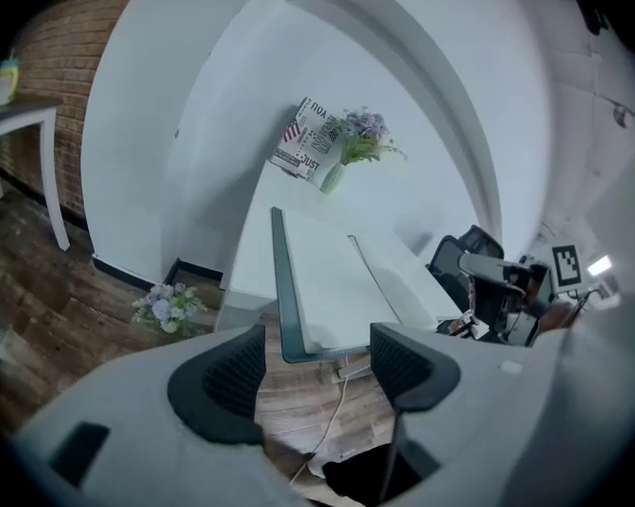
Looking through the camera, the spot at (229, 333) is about 7.1 centimeters away.
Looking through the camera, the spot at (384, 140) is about 44.4 centimeters away.
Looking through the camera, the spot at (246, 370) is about 6.7 centimeters away.
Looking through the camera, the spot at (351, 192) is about 71.6 centimeters away.
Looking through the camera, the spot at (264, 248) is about 16.5 centimeters away.
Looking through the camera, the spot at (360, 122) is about 38.9 centimeters away.
